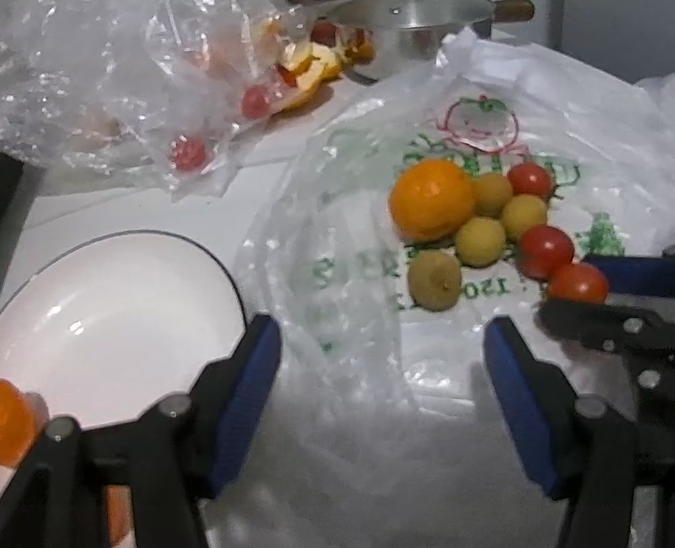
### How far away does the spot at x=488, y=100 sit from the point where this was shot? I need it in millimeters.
It's roughly 234 mm from the lens.

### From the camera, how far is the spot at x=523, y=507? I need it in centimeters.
Around 12.1 cm.

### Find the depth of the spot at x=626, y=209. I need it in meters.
0.207 m.

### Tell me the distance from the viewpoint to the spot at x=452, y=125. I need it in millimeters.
246 mm or so.

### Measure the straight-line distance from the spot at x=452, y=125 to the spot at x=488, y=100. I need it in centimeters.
2.9 cm

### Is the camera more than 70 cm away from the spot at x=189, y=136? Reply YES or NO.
NO

